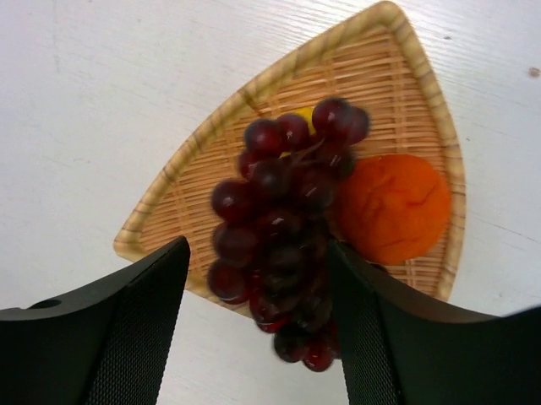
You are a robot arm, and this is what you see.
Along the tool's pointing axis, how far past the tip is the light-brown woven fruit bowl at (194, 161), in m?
0.084 meters.

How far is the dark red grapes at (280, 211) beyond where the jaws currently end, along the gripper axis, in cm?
1.2 centimeters.

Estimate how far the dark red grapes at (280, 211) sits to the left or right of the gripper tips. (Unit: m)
0.010 meters right.

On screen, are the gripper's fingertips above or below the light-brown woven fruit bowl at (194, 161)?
Below.

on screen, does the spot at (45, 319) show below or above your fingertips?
Below.

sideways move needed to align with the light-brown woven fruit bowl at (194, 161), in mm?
46 millimeters left.

